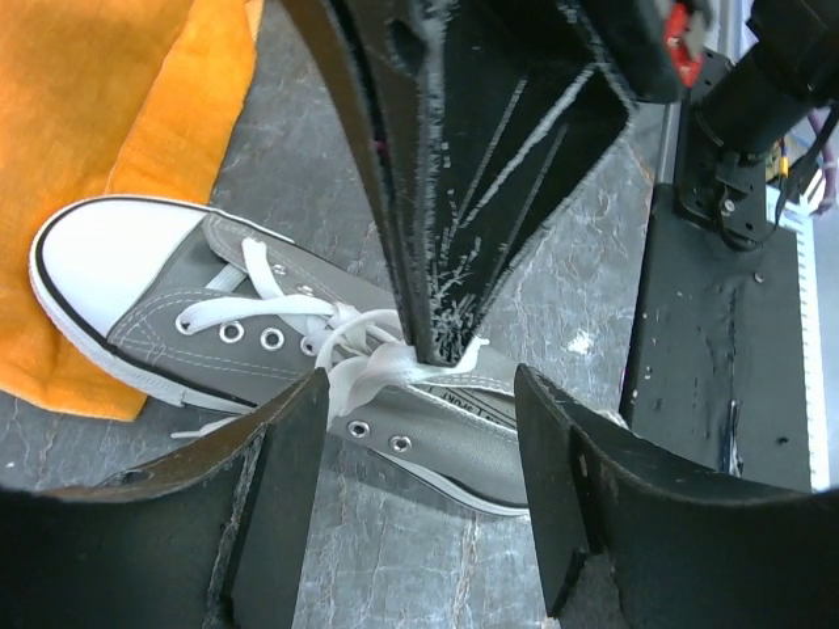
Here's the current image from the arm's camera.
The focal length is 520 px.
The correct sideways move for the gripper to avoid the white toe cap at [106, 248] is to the right.
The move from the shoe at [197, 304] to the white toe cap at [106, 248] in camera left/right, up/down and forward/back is 4 centimeters left, 2 centimeters up and 1 centimeter forward.
